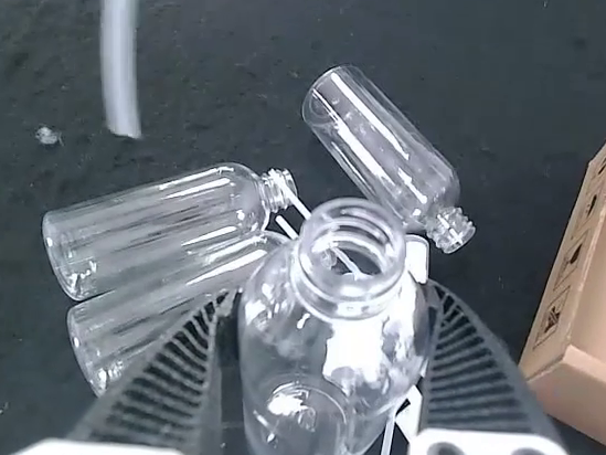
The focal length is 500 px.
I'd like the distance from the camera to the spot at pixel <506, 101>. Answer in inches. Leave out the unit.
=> 11
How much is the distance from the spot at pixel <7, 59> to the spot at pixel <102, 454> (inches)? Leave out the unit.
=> 12
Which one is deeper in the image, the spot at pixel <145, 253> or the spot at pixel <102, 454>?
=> spot at pixel <145, 253>
